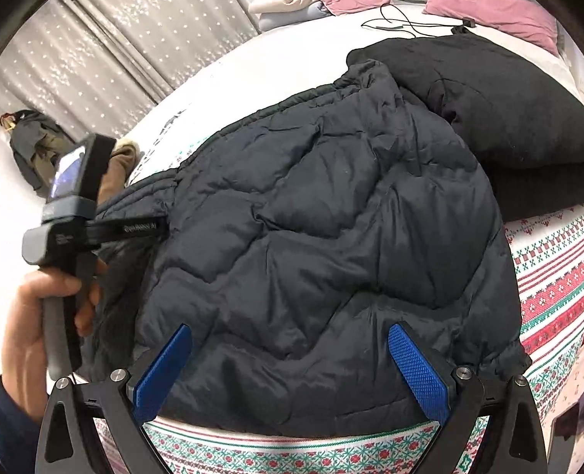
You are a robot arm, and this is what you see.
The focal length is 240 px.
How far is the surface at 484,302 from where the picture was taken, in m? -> 0.099 m
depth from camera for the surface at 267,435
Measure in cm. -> 12.3 cm
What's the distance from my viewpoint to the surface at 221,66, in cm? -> 86.8 cm
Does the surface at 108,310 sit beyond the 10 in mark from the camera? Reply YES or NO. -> NO
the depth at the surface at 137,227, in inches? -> 6.2 in
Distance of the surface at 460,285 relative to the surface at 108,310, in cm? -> 25.1 cm
